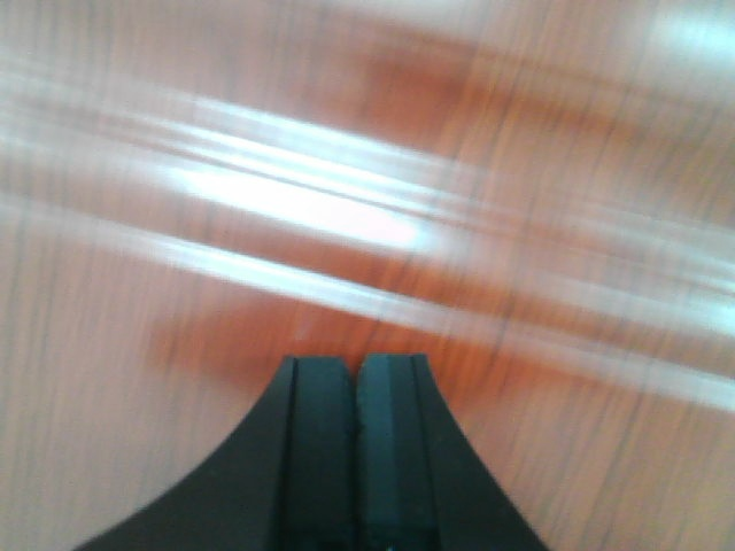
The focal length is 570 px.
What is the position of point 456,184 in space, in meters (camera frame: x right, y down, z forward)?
(0.023, -0.015, 0.128)

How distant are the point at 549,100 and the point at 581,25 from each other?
1.6 cm

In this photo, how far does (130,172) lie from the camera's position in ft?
0.422

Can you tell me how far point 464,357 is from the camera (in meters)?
0.135

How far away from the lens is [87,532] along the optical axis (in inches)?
5.56

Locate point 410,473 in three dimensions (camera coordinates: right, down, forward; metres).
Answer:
(0.008, 0.031, 0.079)

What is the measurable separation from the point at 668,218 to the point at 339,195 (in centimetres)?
7.5

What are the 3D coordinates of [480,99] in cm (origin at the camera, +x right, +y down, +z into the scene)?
(2.8, -3.3, 12.6)

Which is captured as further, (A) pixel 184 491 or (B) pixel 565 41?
(B) pixel 565 41

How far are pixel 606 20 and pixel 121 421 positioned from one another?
14.2 centimetres

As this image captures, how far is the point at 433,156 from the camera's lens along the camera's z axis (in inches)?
5.03

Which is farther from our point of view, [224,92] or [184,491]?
[224,92]

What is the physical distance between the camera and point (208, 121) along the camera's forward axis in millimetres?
126

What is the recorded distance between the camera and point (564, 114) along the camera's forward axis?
0.126 meters

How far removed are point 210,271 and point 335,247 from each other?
0.097 feet

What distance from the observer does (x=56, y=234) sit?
0.427 ft

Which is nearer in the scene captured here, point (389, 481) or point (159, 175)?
point (389, 481)

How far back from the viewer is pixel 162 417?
0.449 ft

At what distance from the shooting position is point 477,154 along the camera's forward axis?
5.02 inches

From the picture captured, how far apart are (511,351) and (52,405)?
0.109 metres

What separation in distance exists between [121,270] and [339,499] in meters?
0.079
